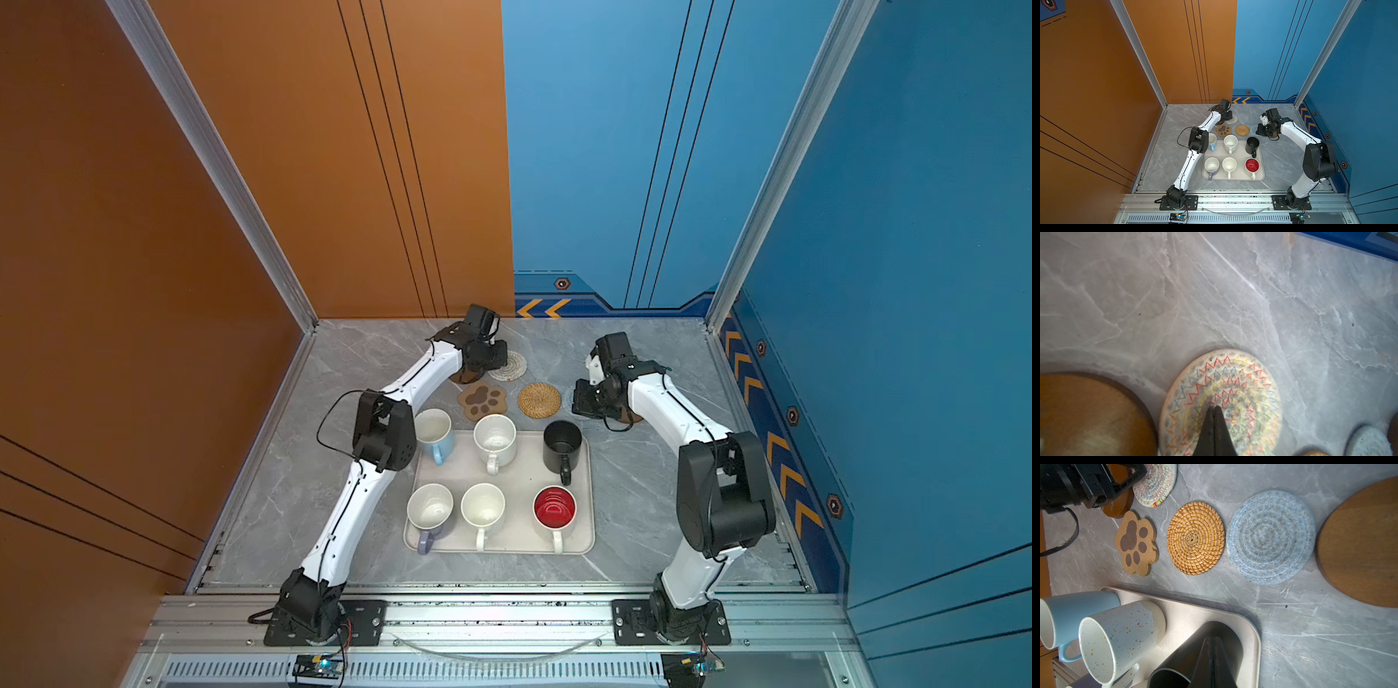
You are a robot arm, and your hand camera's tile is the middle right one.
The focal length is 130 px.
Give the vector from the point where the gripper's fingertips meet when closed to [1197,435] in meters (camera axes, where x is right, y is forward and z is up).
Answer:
(-0.012, 0.001, -0.015)

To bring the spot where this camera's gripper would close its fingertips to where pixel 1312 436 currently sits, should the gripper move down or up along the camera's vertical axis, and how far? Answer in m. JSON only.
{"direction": "down", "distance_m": 0.047}

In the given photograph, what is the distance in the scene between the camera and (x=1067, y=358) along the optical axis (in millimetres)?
79

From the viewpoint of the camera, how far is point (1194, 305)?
0.352 feet

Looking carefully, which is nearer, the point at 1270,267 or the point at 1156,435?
the point at 1156,435

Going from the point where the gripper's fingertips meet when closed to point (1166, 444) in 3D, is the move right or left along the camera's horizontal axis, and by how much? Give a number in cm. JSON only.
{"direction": "left", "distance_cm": 3.3}

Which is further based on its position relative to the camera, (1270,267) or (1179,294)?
(1270,267)

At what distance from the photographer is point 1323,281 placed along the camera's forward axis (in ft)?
0.552

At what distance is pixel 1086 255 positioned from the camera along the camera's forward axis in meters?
0.085

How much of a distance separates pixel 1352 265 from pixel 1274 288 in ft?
0.547

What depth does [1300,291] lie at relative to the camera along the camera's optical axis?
15.2 cm

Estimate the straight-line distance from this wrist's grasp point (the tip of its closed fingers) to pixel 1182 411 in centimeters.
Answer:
2.3

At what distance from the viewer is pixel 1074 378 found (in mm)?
72

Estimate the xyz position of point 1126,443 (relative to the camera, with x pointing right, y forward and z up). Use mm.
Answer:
(-55, 77, -59)

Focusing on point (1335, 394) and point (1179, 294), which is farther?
point (1335, 394)

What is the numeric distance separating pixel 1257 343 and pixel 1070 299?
0.145 m

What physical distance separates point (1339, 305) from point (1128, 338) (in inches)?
10.04

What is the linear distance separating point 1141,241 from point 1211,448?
0.138m

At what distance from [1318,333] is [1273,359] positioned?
77mm

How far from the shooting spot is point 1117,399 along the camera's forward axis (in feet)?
0.252

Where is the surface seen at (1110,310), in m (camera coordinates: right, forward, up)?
(-0.073, 0.088, 0.020)

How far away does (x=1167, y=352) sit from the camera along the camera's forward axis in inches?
3.85

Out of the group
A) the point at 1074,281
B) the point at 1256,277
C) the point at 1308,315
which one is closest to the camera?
the point at 1074,281

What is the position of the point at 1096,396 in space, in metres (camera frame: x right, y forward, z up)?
(-0.069, 0.074, -0.030)

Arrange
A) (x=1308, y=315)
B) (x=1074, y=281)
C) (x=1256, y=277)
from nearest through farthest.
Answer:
(x=1074, y=281)
(x=1256, y=277)
(x=1308, y=315)

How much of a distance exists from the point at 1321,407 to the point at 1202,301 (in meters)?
0.177

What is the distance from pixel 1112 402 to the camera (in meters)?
0.076
